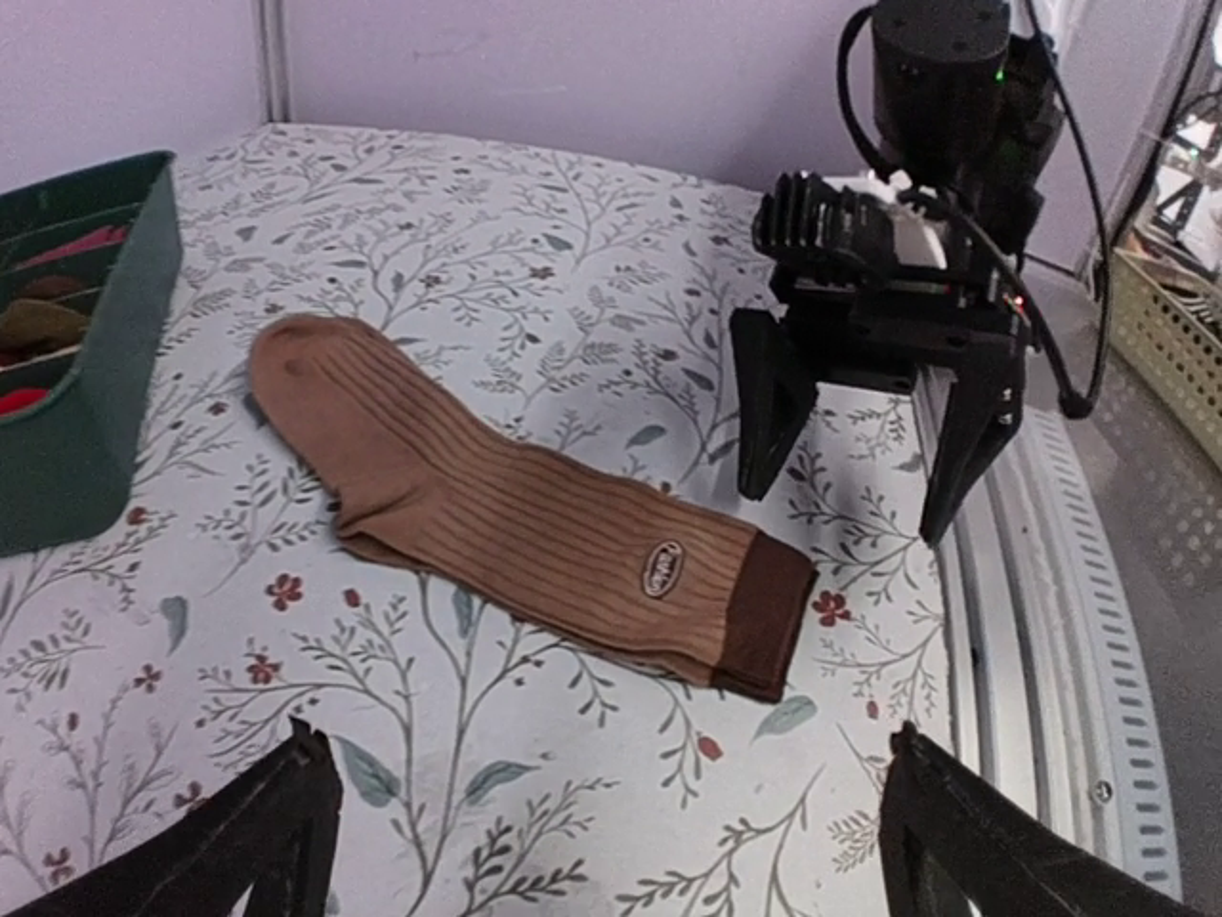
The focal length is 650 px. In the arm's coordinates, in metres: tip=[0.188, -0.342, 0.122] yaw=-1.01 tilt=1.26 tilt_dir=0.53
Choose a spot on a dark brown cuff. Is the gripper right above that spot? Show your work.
Dark brown cuff: pixel (774, 583)
Going straight down, the gripper lands at: (564, 883)
Offset right in the image ≈ 0.081 m
Offset up in the image ≈ 0.117 m
Image right, in the arm's axes = (cos(yaw), sin(yaw)) = (cos(-1.01), sin(-1.01)) = (0.532, -0.847)
Image up, in the arm's axes = (-sin(yaw), cos(yaw)) = (0.847, 0.532)
Move = offset right * image right + offset up * image up = 0.081 * (0.532, -0.847) + 0.117 * (0.847, 0.532) = (0.142, -0.006) m
Target = tip + move = (0.188, -0.342) + (0.142, -0.006) = (0.330, -0.348) m
Distance to move = sqrt(0.142^2 + (-0.006)^2) = 0.142 m
Lined up (within 0.02 m)? 0.142 >= 0.02, so no
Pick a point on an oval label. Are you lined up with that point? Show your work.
Oval label: pixel (663, 564)
Going straight down, the gripper lands at: (564, 883)
Offset right in the image ≈ 0.035 m
Offset up in the image ≈ 0.124 m
Image right, in the arm's axes = (cos(yaw), sin(yaw)) = (cos(-1.01), sin(-1.01)) = (0.532, -0.847)
Image up, in the arm's axes = (-sin(yaw), cos(yaw)) = (0.847, 0.532)
Move = offset right * image right + offset up * image up = 0.035 * (0.532, -0.847) + 0.124 * (0.847, 0.532) = (0.124, 0.036) m
Target = tip + move = (0.188, -0.342) + (0.124, 0.036) = (0.312, -0.306) m
Distance to move = sqrt(0.124^2 + 0.036^2) = 0.129 m
Lined up (within 0.02 m)? 0.129 >= 0.02, so no
